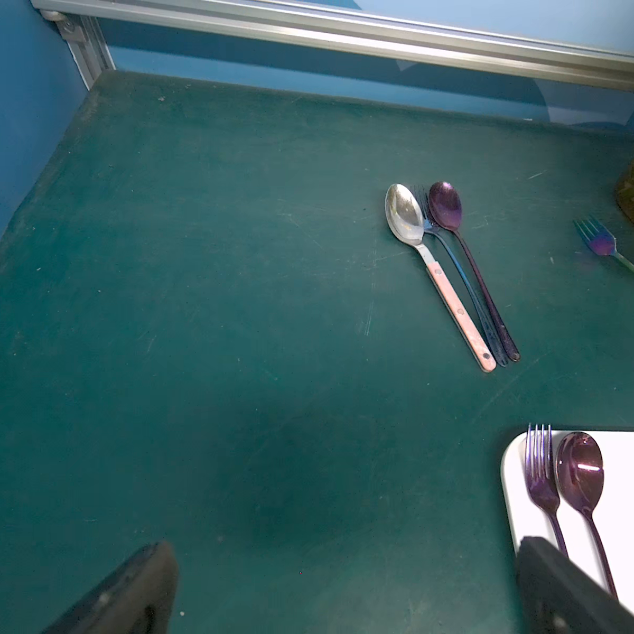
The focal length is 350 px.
With the fork at column 601, row 241 held still, would the gripper need to move right to line up with it?
yep
Moving left or right — which one takes the gripper toward the purple spoon at column 443, row 196?
right
Which vertical direction in the image takes the gripper toward the purple spoon at column 443, row 196, down or up?
up
